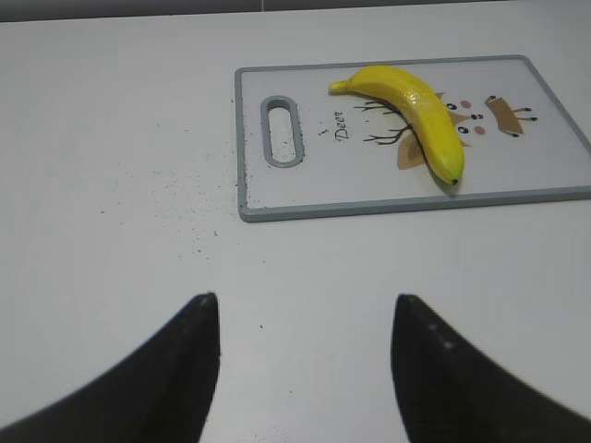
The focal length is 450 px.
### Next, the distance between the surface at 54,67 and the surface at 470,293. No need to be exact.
Straight line: 21 inches.

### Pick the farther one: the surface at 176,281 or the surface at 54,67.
The surface at 54,67, it's more distant.

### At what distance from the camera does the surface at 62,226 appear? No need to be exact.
It's 16 inches away.

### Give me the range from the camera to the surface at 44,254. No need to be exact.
Somewhere near 15 inches.

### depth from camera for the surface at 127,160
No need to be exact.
Somewhere near 18 inches.

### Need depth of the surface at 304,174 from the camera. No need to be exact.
17 inches or so.

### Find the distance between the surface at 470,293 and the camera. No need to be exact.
That's 14 inches.

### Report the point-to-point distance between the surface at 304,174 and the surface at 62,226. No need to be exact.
Around 9 inches.

